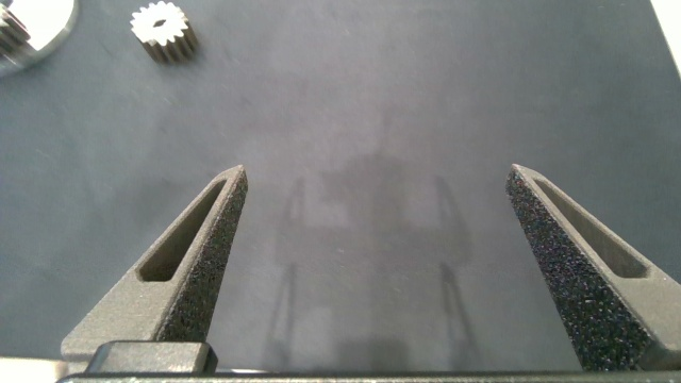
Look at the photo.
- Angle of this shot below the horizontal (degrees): 68
